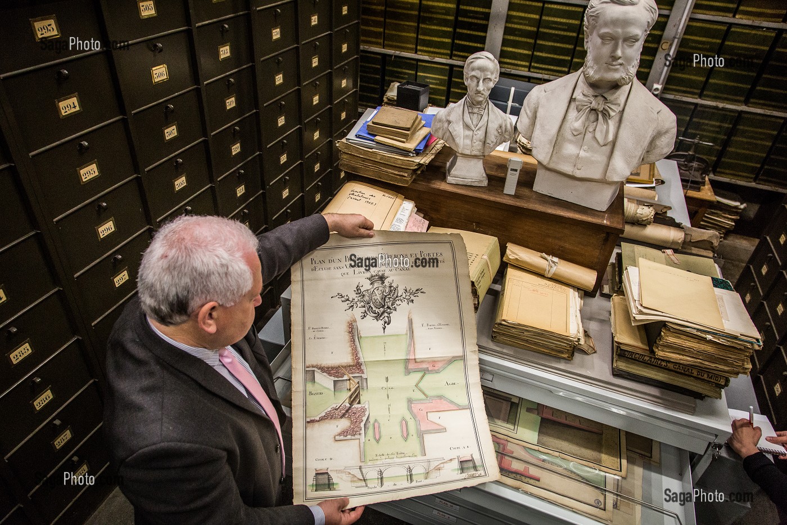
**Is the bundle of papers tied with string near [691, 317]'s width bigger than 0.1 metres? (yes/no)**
Yes.

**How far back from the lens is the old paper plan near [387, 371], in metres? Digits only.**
1.59

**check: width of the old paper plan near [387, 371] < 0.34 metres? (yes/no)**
No.

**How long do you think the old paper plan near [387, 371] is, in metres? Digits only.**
0.74

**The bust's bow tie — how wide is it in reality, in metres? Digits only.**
0.17

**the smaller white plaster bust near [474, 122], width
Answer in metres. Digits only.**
0.26

